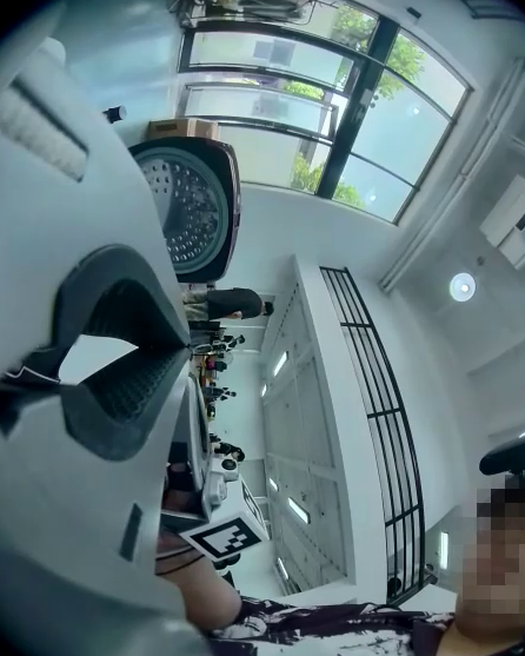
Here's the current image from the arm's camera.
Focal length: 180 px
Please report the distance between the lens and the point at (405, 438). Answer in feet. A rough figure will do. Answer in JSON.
{"answer_ft": 6}
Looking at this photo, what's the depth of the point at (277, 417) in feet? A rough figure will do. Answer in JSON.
{"answer_ft": 16}
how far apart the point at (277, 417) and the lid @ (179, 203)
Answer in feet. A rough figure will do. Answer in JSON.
{"answer_ft": 18}
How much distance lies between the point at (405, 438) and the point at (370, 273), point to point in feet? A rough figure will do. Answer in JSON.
{"answer_ft": 12}
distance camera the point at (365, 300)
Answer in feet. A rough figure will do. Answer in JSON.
{"answer_ft": 11}
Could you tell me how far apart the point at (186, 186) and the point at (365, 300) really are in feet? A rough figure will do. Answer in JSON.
{"answer_ft": 13}
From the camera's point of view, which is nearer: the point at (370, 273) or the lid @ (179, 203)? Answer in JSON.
{"answer": "lid @ (179, 203)"}
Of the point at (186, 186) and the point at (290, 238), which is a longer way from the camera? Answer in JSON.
{"answer": "point at (290, 238)"}
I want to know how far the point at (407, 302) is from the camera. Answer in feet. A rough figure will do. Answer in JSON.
{"answer_ft": 12}
